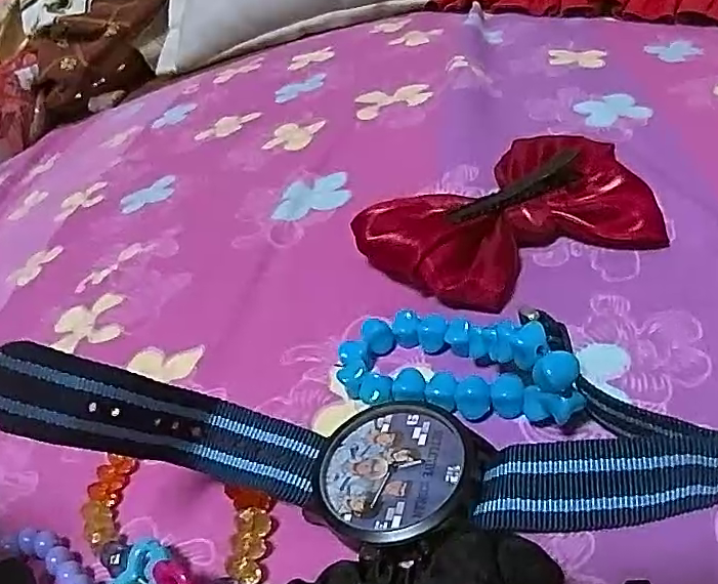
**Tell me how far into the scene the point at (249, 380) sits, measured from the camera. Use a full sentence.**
The distance from the camera to the point at (249, 380) is 0.199 m.

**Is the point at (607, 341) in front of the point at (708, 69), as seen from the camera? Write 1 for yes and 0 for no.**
1

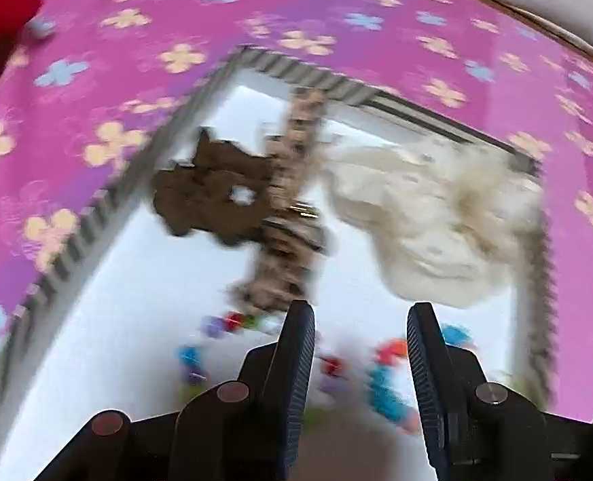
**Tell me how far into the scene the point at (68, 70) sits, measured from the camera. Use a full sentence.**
The distance from the camera to the point at (68, 70) is 0.276 m.

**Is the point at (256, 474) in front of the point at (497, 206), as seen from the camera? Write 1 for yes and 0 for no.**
1

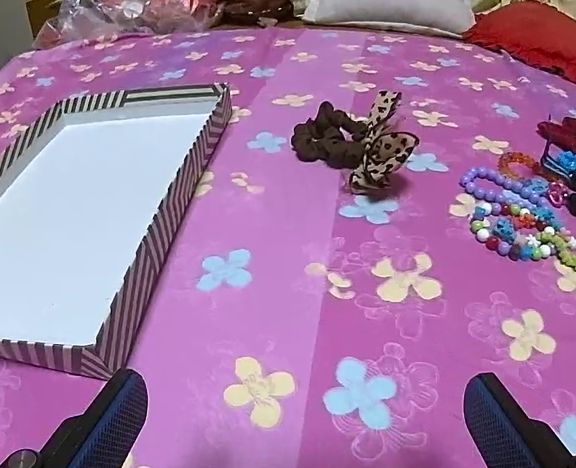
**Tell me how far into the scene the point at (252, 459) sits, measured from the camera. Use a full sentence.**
The distance from the camera to the point at (252, 459) is 0.176 m.

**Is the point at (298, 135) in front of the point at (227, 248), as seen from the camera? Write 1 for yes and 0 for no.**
0

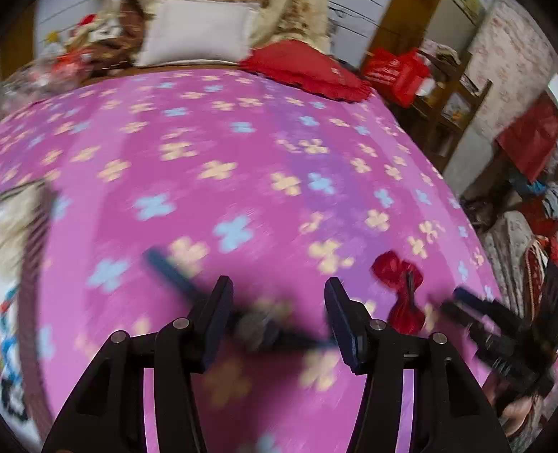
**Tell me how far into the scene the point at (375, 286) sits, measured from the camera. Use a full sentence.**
The distance from the camera to the point at (375, 286) is 0.233 m.

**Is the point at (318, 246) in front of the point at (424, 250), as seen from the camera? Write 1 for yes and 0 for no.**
1

